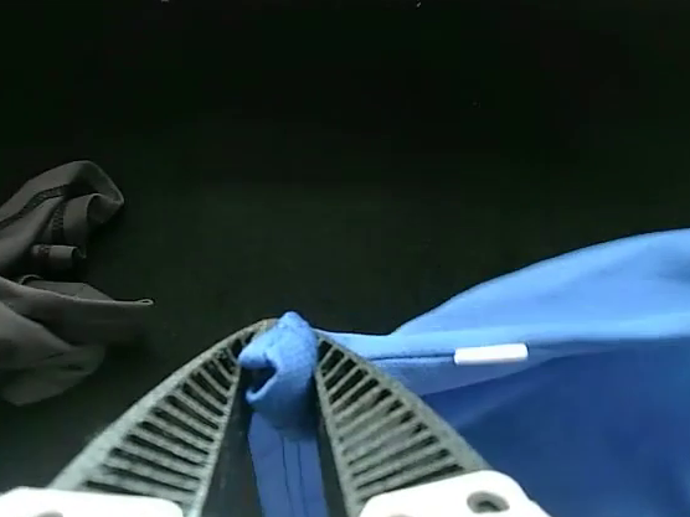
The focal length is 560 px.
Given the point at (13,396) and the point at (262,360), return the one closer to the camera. the point at (262,360)
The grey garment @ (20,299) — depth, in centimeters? 28.6 centimetres
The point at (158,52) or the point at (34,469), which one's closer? the point at (34,469)
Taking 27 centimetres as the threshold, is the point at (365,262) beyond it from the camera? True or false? true
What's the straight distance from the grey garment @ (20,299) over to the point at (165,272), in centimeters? 8.3 centimetres
